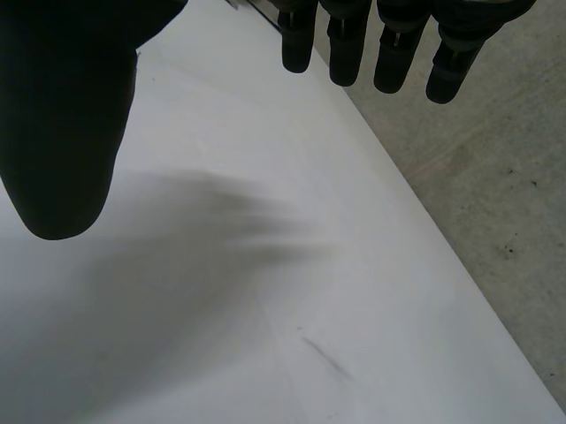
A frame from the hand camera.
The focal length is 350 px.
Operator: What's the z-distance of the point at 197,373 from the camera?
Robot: 15.1cm
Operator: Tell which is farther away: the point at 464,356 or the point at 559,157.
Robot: the point at 559,157
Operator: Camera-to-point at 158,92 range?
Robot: 25.8cm
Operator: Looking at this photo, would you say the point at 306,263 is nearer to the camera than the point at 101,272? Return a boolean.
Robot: false
